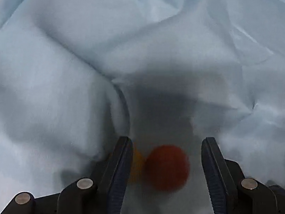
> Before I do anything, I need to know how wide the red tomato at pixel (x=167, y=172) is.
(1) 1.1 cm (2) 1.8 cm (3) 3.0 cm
(3)
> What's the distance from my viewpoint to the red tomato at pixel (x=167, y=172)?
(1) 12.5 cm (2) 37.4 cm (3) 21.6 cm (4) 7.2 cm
(1)
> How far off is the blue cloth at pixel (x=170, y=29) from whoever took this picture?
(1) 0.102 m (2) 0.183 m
(2)
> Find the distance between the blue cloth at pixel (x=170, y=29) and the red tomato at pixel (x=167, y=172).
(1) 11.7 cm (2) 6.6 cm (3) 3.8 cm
(1)
